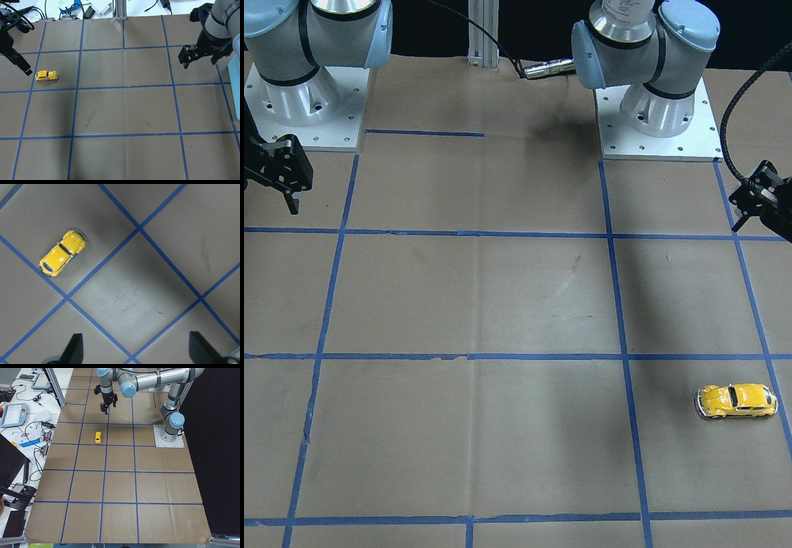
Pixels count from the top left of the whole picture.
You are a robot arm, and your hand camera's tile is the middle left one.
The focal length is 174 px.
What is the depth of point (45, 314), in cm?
42.7
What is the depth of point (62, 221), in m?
0.39
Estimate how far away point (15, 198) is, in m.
0.37
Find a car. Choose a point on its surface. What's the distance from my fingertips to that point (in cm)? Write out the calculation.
Where the fingertips would meet: at (134, 337), depth ≈ 16.0 cm
Car: at (63, 252), depth ≈ 36.2 cm
Forward = object depth − fingertip depth = 36.2 − 16.0 = 20.2 cm
Right of the fingertips ≈ -13.3 cm
Down from the fingertips ≈ -10.3 cm
Straight-line distance = √(forward² + right² + down²) = √(20.2² + (-13.3)² + (-10.3)²) = 26.3 cm
